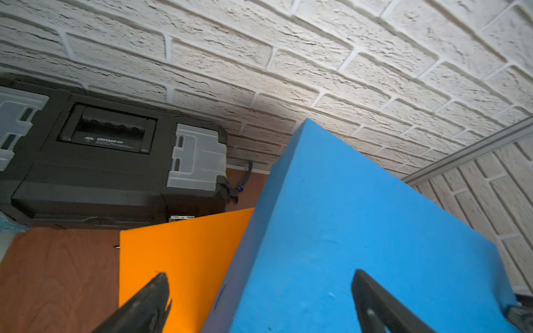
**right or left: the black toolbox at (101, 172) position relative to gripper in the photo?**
Left

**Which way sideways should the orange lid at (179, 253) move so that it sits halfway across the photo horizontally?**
Right

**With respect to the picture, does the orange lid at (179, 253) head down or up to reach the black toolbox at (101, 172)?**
Up

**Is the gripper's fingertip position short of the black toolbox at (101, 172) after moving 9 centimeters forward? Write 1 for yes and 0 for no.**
1

